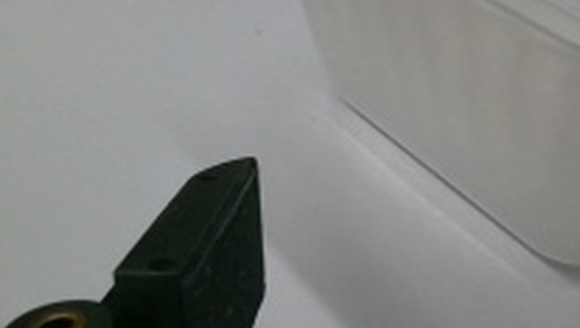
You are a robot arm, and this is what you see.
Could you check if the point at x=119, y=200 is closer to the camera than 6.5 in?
no
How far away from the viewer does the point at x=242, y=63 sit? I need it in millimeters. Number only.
262
